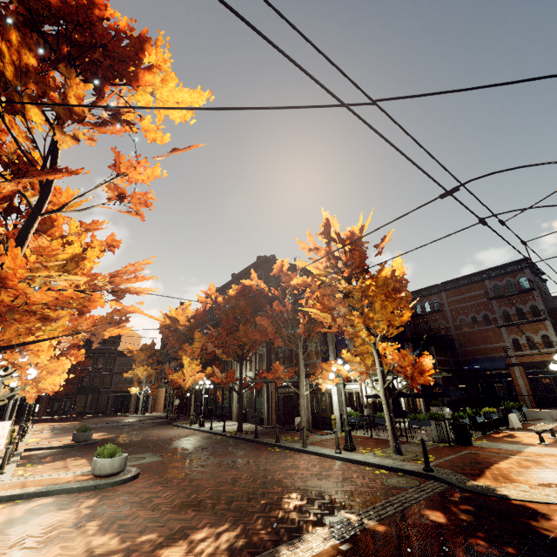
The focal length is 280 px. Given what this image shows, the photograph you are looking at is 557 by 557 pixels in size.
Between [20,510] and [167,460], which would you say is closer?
[20,510]

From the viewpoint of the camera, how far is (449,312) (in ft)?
93.0

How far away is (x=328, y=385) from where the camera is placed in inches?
671

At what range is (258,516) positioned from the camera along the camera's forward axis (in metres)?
6.11

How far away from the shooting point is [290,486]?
8.01 metres

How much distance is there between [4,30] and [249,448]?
50.8 ft

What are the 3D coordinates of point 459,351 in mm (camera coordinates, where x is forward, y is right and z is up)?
(26906, 17531, -7021)

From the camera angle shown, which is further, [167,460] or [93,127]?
[167,460]

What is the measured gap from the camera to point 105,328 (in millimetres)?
4605

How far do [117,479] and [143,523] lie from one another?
3.49 metres

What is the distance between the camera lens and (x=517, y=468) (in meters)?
8.45

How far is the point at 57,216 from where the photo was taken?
31.0 feet

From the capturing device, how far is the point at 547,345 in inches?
880

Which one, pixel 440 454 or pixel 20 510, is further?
pixel 440 454

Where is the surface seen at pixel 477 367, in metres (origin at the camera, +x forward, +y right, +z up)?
(24.03, 17.16, -7.70)

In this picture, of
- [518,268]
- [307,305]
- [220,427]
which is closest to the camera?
[307,305]

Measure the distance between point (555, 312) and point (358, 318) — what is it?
972 inches

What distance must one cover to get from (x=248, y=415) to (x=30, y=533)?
1953 cm

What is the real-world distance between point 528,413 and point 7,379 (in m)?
30.0

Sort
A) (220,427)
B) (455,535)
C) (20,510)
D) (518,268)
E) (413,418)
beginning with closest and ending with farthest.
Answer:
1. (455,535)
2. (20,510)
3. (413,418)
4. (220,427)
5. (518,268)

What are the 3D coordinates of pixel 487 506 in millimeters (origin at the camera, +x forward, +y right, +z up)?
(6164, 4633, -5056)

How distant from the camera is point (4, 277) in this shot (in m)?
2.97

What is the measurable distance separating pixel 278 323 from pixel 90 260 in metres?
9.37
